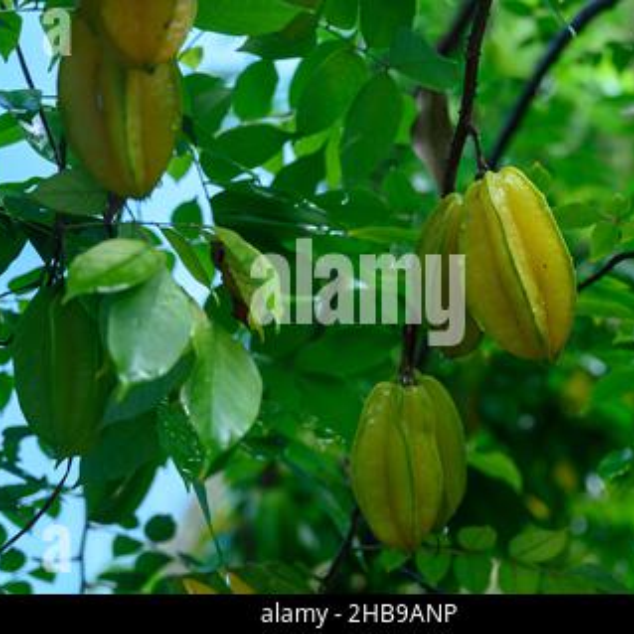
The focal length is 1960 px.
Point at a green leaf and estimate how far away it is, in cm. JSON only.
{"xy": [221, 390], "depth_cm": 84.7}
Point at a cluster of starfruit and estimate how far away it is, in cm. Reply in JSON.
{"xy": [499, 311], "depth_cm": 100.0}
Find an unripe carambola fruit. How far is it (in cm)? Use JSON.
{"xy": [517, 267], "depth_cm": 98.9}
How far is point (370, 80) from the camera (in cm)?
119.1
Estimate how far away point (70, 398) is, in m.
0.948
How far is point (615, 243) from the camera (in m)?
1.197
